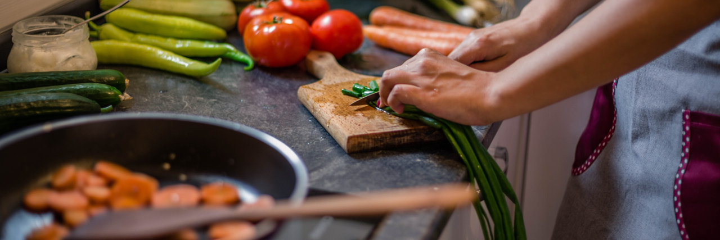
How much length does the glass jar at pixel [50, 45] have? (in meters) 0.076
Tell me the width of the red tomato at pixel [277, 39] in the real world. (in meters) 0.081
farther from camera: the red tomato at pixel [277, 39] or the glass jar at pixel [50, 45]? red tomato
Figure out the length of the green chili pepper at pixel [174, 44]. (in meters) 0.196
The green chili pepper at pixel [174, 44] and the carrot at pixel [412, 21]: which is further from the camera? carrot
